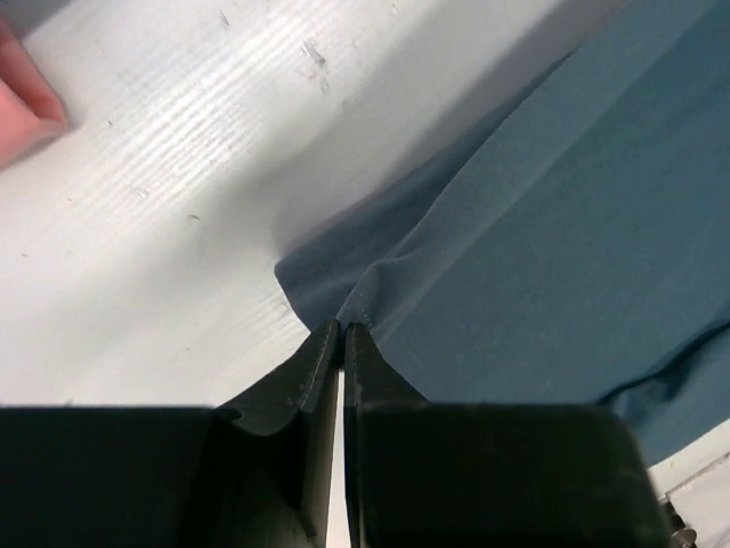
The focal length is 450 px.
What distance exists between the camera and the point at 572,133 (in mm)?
236

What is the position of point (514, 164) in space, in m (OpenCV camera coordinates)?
(0.082, -0.061, 0.235)

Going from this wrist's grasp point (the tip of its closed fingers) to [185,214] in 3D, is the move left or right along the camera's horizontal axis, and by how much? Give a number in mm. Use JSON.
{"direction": "left", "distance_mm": 80}

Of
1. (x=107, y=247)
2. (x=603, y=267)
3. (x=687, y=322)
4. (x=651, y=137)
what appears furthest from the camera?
(x=687, y=322)

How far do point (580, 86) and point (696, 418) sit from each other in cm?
24.6

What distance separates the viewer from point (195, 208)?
217 mm

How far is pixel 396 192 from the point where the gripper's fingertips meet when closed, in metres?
0.107

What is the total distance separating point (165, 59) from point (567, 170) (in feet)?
0.689

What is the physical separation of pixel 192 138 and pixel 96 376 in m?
0.137

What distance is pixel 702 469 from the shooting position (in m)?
0.358

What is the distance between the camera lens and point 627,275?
277 mm

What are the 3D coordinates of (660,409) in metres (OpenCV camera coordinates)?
(0.204, 0.087, 0.298)

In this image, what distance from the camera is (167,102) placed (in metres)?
0.198

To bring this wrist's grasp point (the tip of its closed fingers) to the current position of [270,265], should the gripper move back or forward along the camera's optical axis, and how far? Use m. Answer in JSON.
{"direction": "forward", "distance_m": 0.085}

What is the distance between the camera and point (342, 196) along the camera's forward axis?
0.229 m

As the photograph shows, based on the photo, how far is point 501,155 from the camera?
23.0cm

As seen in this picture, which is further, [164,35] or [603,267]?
[603,267]

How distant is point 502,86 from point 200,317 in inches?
7.75

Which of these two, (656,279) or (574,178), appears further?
(656,279)

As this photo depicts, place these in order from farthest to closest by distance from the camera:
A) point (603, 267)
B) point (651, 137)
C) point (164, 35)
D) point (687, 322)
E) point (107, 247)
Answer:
point (687, 322) → point (603, 267) → point (651, 137) → point (107, 247) → point (164, 35)

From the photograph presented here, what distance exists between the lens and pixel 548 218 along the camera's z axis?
0.256 m

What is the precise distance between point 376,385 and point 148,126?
17.4 centimetres

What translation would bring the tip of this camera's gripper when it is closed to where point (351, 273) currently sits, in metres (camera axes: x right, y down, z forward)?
(0.001, -0.021, 0.089)

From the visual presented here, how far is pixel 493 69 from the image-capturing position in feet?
0.719

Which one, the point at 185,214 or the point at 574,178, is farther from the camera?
the point at 574,178

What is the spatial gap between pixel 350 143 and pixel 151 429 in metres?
0.203

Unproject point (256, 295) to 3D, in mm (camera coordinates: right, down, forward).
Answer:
(-55, 8, 239)
